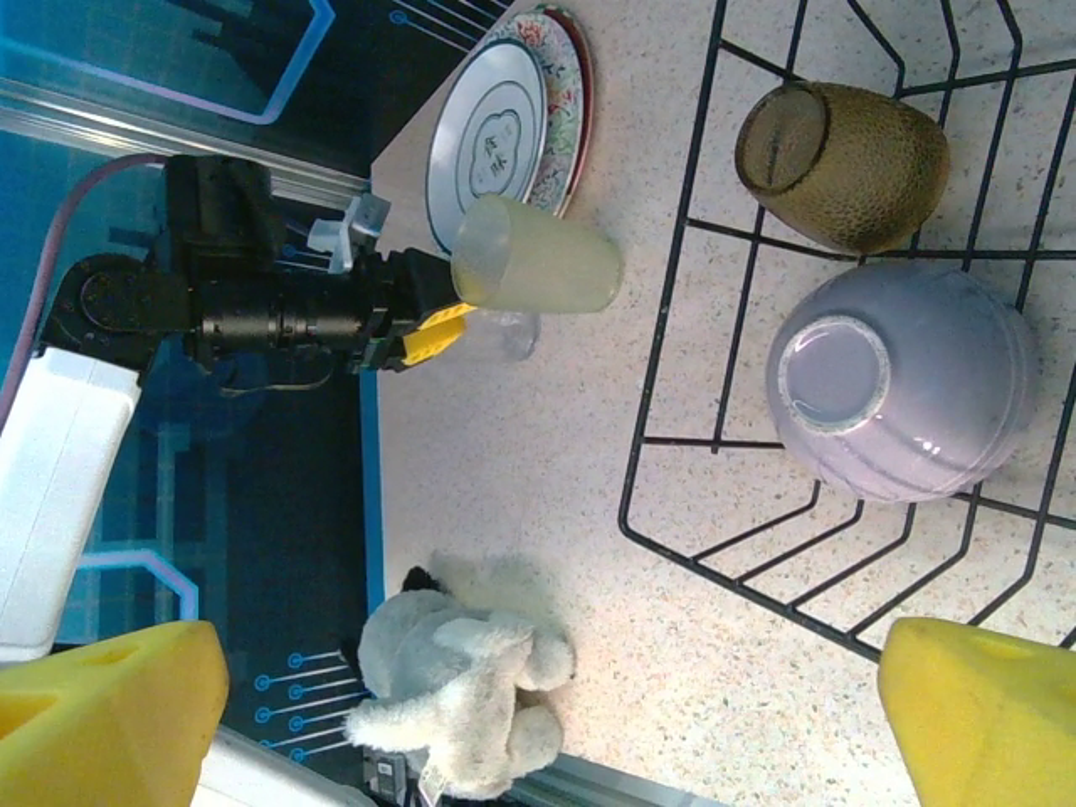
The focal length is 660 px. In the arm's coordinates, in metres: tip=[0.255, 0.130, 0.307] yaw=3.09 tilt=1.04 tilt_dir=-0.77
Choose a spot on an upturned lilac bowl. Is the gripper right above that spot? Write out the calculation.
Upturned lilac bowl: at (908, 404)
Where the gripper would land: right of the picture
Offset right in the picture ~ -0.038 m
Offset up in the picture ~ 0.059 m
Picture right, in the arm's axes = (cos(yaw), sin(yaw)) = (cos(3.09), sin(3.09)) = (-0.999, 0.052)
Picture up, in the arm's axes = (-sin(yaw), cos(yaw)) = (-0.052, -0.999)
Move = offset right * picture right + offset up * picture up = -0.038 * (-0.999, 0.052) + 0.059 * (-0.052, -0.999) = (0.035, -0.061) m
New position = tip + move = (0.255, 0.130) + (0.035, -0.061) = (0.290, 0.069) m
Distance to move = sqrt(0.035**2 + (-0.061)**2) = 0.070 m
Lined up (within 0.02 m)? 0.070 >= 0.02, so no
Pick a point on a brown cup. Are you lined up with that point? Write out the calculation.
Brown cup: at (849, 160)
Where the gripper would land: right of the picture
Offset right in the picture ~ -0.048 m
Offset up in the picture ~ 0.164 m
Picture right, in the arm's axes = (cos(yaw), sin(yaw)) = (cos(3.09), sin(3.09)) = (-0.999, 0.052)
Picture up, in the arm's axes = (-sin(yaw), cos(yaw)) = (-0.052, -0.999)
Move = offset right * picture right + offset up * picture up = -0.048 * (-0.999, 0.052) + 0.164 * (-0.052, -0.999) = (0.039, -0.166) m
New position = tip + move = (0.255, 0.130) + (0.039, -0.166) = (0.294, -0.036) m
Distance to move = sqrt(0.039**2 + (-0.166)**2) = 0.171 m
Lined up (within 0.02 m)? 0.171 >= 0.02, so no
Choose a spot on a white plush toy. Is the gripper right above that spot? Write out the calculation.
White plush toy: at (463, 681)
Where the gripper would land: right of the picture
Offset right in the picture ~ -0.353 m
Offset up in the picture ~ -0.105 m
Picture right, in the arm's axes = (cos(yaw), sin(yaw)) = (cos(3.09), sin(3.09)) = (-0.999, 0.052)
Picture up, in the arm's axes = (-sin(yaw), cos(yaw)) = (-0.052, -0.999)
Move = offset right * picture right + offset up * picture up = -0.353 * (-0.999, 0.052) + (-0.105) * (-0.052, -0.999) = (0.358, 0.087) m
New position = tip + move = (0.255, 0.130) + (0.358, 0.087) = (0.613, 0.217) m
Distance to move = sqrt(0.358**2 + 0.087**2) = 0.368 m
Lined up (within 0.02 m)? 0.368 >= 0.02, so no
